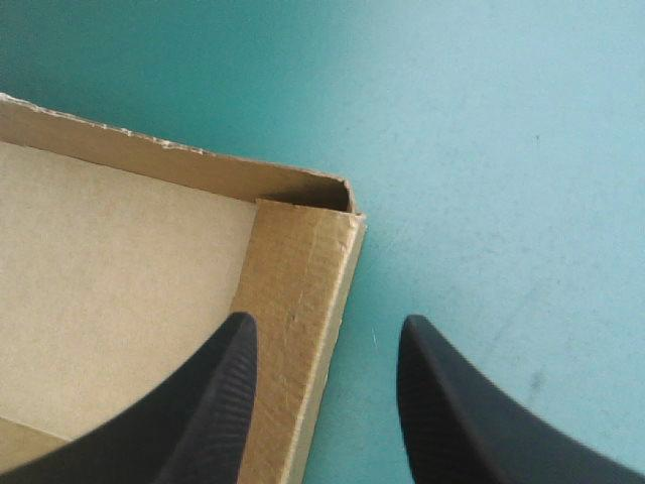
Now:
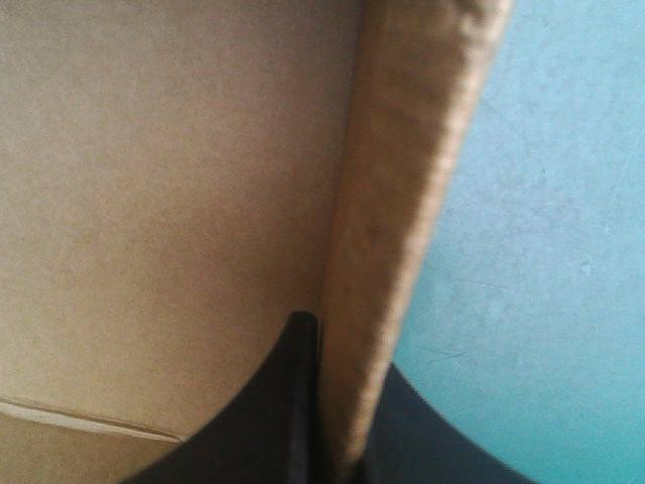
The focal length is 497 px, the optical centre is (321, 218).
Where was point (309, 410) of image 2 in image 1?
on the gripper
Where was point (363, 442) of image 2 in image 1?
on the gripper
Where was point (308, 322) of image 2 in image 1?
on the gripper
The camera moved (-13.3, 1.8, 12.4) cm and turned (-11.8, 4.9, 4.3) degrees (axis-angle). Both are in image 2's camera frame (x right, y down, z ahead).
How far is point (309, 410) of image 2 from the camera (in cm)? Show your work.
Match in image 1: it moves with the camera, so can't triangulate
Depth by eye: about 8.3 cm
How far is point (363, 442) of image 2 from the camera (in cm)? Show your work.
Match in image 1: it moves with the camera, so can't triangulate
Depth by eye: about 7.0 cm
